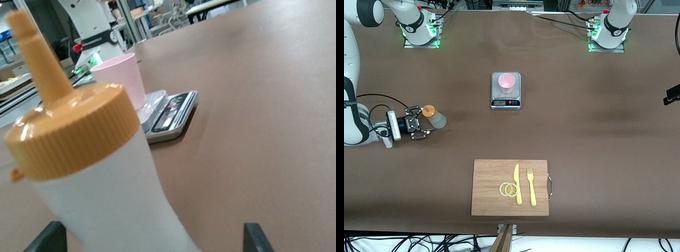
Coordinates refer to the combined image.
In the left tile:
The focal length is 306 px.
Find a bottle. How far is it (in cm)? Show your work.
Pixel: (121, 220)
Endpoints: (43, 199), (147, 146)
Span in the image = √((147 − 43)² + (199 − 146)²) = 117 px
Real span ≈ 4.5 cm
Depth = focal length × real span ÷ span in the image = 306 × 4.5 ÷ 117 = 11.8 cm
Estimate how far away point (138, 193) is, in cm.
12.3
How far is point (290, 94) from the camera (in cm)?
43.9
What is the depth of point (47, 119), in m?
0.106
